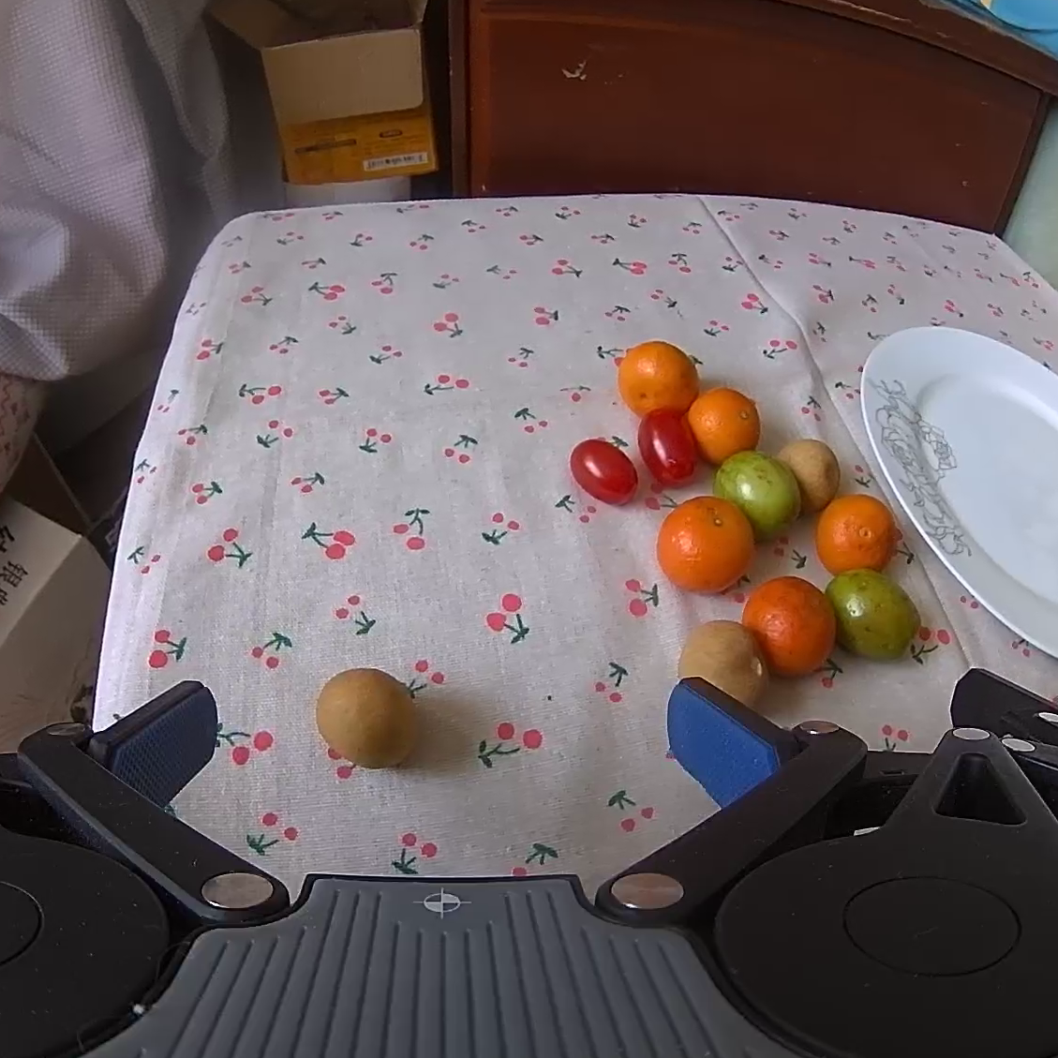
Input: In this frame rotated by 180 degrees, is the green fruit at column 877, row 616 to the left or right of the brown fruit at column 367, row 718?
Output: left
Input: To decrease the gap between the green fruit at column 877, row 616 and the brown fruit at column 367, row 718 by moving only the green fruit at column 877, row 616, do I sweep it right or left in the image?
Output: left
